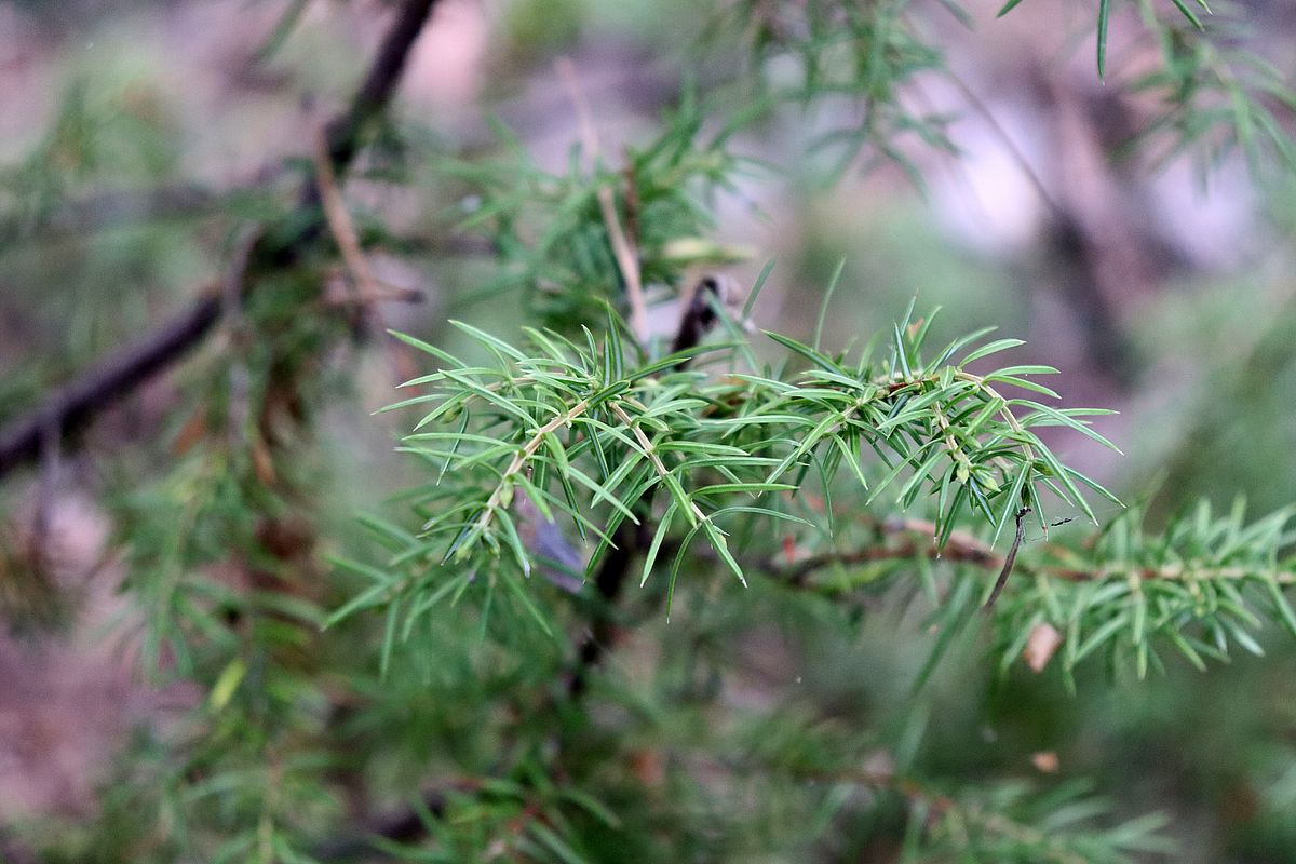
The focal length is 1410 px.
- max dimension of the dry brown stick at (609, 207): 2.4 in.
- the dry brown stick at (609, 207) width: 0.1 in.
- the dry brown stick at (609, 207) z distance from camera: 11.5 in.
